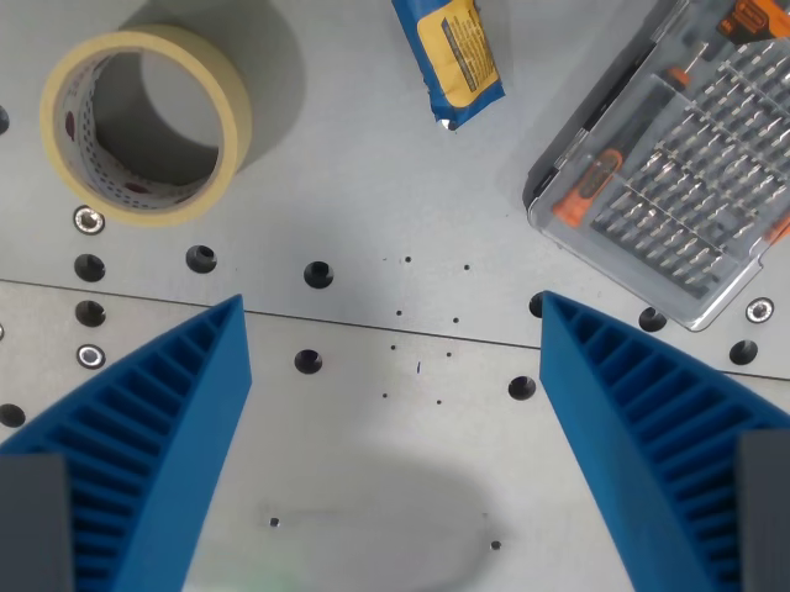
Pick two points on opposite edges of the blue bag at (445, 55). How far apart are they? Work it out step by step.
Real span ≈ 3.5 cm
Edges: (419, 65), (487, 40)
Span in pixels = sqrt((487 - 419)^2 + (65 - 40)^2) = 72 px
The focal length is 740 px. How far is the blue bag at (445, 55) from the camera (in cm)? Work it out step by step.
Distance from the camera = focal length * real span / span in pixels = 740 * 3.5 / 72 = 36.0 cm
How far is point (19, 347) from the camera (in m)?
0.469
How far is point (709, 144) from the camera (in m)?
0.404
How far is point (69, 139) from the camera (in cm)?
37.9
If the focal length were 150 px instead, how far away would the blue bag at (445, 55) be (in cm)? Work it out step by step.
Distance from the camera = focal length * real span / span in pixels = 150 * 3.5 / 72 = 7.3 cm
